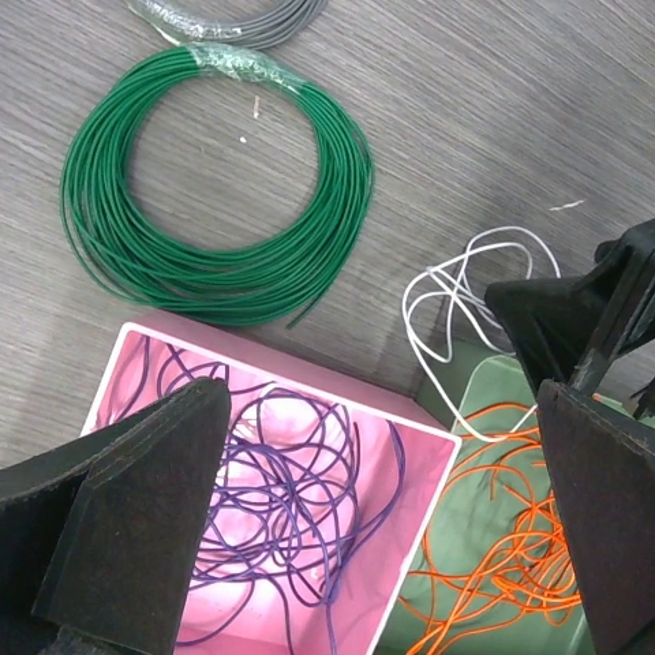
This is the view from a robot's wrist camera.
the green coil @ (251, 285) left or right of hand	left
range to the green coil @ (251, 285)	27 cm
